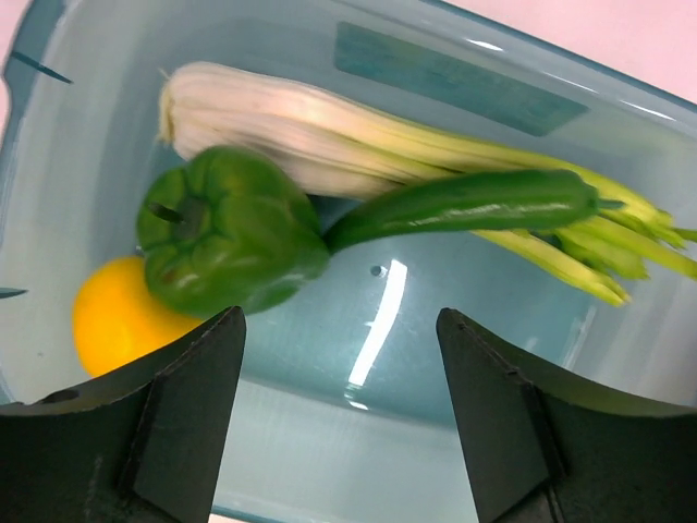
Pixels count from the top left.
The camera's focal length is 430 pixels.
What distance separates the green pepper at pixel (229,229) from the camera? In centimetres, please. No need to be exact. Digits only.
18
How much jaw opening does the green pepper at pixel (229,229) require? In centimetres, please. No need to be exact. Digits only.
8
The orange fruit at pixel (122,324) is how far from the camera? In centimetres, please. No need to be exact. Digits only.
20
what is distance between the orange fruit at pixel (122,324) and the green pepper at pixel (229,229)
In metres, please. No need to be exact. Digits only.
0.08
